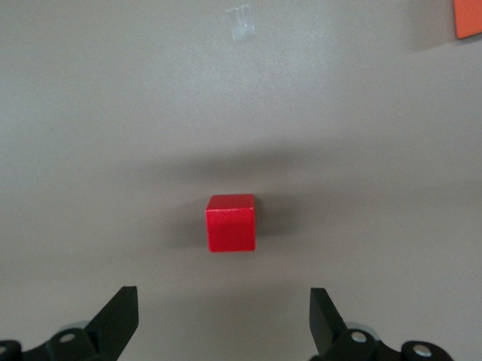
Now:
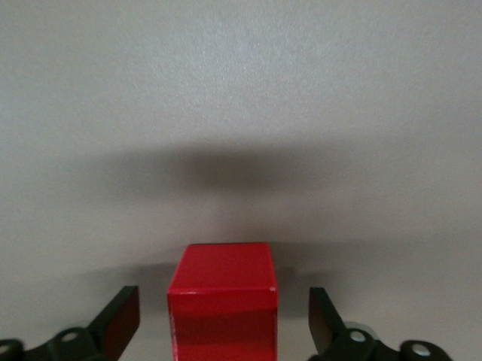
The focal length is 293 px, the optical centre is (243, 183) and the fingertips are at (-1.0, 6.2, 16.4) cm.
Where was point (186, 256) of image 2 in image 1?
[212, 198]
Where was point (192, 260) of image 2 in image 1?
[216, 199]
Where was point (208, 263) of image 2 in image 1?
[224, 201]
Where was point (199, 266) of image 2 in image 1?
[219, 201]
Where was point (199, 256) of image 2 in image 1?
[219, 198]
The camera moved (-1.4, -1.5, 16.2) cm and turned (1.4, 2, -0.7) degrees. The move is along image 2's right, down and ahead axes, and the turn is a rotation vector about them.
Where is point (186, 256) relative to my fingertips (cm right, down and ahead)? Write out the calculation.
In image 1: (212, 198)
Lens distortion: small
With the camera's turn undone = (212, 198) rotated by (-1.4, -2, 0.7) degrees = (201, 205)
Parallax in y = 205 − 256 = -51 px
Pixels from centre = 205 − 183 = 22 px
Depth = (focal length × move down − pixels from centre × move ahead) / parallax = (293 × (-1.5) − 22 × 16.2) / (-51) = (-439.5 − 356.4) / (-51) = -795.9 / (-51) = 15.6 cm
Right of the camera = (x − centre x) × depth / focal length = (186 − 243) × 15.6 / 293 = -3.0 cm
Down from the camera = (y − centre y) × depth / focal length = (256 − 183) × 15.6 / 293 = 3.9 cm
Offset = (right, down, depth) − fingertips = (-3.0, 3.9, 15.6) − (-1.0, 6.2, 16.4) = (-2.0, -2.3, -0.8) cm
Would the fingertips close on that exact spot? no
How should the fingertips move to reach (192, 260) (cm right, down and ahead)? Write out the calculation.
In image 1: (216, 199)
Lens distortion: small
With the camera's turn undone = (216, 199) rotated by (-1.4, -2, 0.7) degrees = (205, 206)
Parallax in y = 206 − 260 = -54 px
Pixels from centre = 206 − 183 = 23 px
Depth = (focal length × move down − pixels from centre × move ahead) / parallax = (293 × (-1.5) − 23 × 16.2) / (-54) = (-439.5 − 372.6) / (-54) = -812.1 / (-54) = 15.0 cm
Right of the camera = (x − centre x) × depth / focal length = (192 − 243) × 15.0 / 293 = -2.6 cm
Down from the camera = (y − centre y) × depth / focal length = (260 − 183) × 15.0 / 293 = 3.9 cm
Offset = (right, down, depth) − fingertips = (-2.6, 3.9, 15.0) − (-1.0, 6.2, 16.4) = (-1.6, -2.3, -1.4) cm
Would the fingertips close on that exact spot? no
